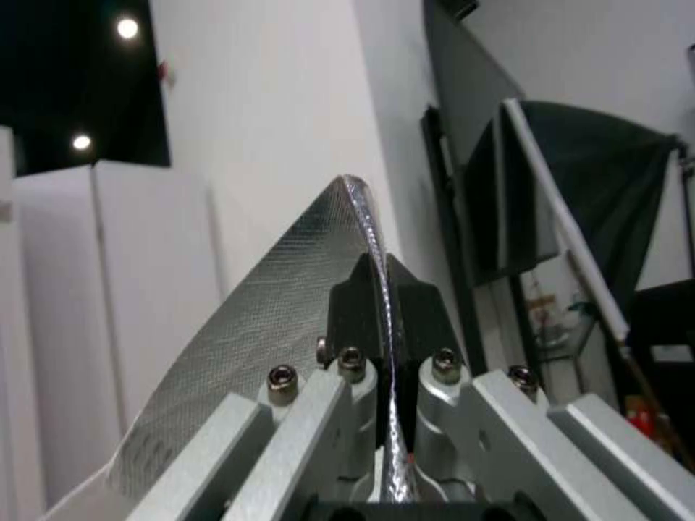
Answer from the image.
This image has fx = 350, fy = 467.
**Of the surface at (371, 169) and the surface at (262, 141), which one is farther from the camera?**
the surface at (262, 141)

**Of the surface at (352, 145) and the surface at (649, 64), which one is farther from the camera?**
the surface at (649, 64)

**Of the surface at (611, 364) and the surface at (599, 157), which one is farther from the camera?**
the surface at (611, 364)

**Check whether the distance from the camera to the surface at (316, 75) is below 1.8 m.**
yes

